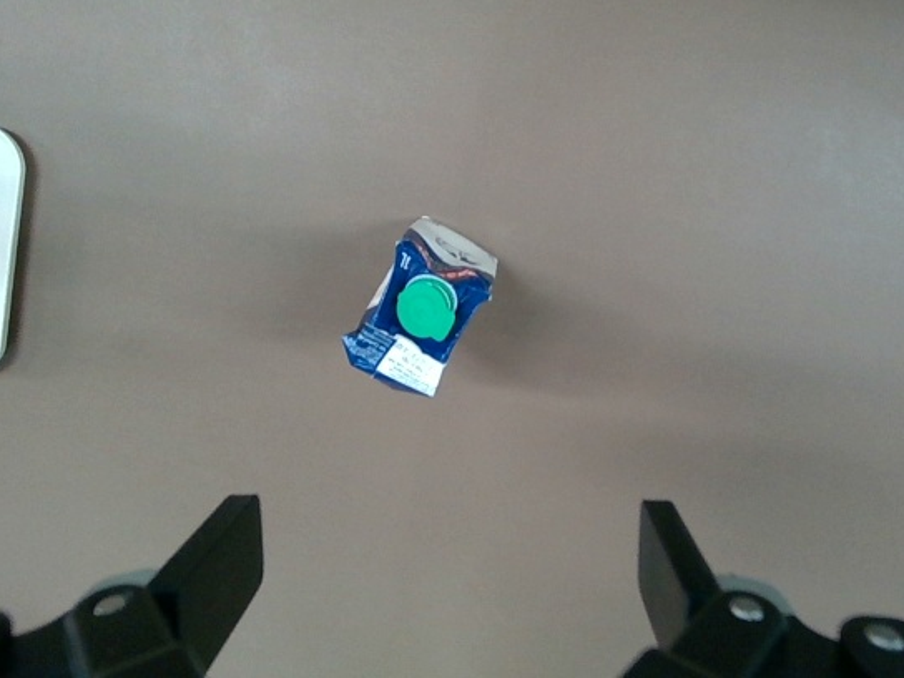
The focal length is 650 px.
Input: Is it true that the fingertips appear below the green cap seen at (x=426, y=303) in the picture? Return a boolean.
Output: True
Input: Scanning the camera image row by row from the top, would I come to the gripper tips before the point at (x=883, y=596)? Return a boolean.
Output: True
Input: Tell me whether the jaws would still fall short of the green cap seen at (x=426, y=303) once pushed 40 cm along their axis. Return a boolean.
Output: False
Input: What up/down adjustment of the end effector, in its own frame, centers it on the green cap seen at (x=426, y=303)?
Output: 2.6 cm up
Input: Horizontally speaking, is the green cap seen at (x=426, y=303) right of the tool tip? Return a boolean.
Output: False
